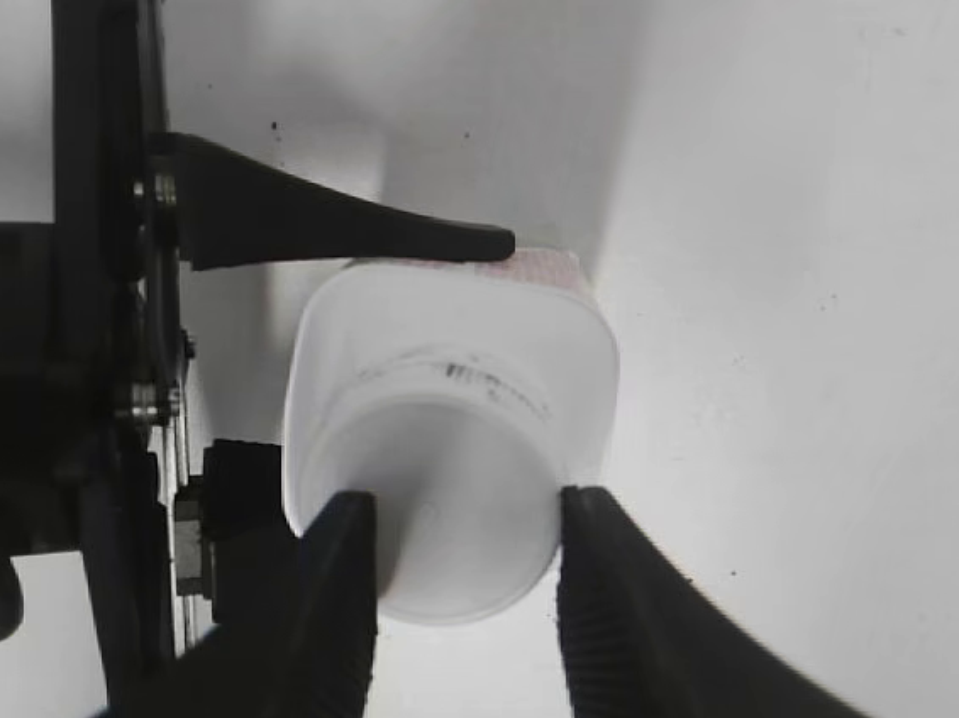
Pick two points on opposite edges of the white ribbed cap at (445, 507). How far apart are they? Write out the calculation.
Real span ≈ 3.6 cm
Edge pixels: (364, 410), (519, 596)
Apparent span = √((519 - 364)² + (596 - 410)²) = 242 px
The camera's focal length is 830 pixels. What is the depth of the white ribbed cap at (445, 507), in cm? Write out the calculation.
Distance from the camera = focal length × real span / apparent span = 830 × 3.6 / 242 = 12.3 cm
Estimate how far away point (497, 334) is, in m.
0.134
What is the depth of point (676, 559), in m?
0.257
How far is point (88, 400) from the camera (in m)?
0.140
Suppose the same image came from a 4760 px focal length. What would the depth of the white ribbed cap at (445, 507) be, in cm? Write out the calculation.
Distance from the camera = focal length × real span / apparent span = 4760 × 3.6 / 242 = 70.8 cm
